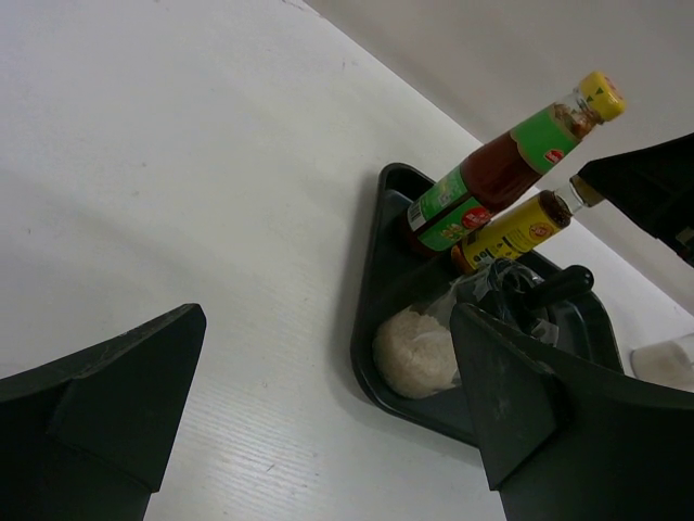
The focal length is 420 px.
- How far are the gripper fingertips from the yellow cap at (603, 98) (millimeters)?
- Approximately 239 millimetres
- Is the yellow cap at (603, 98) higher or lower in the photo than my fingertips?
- Higher
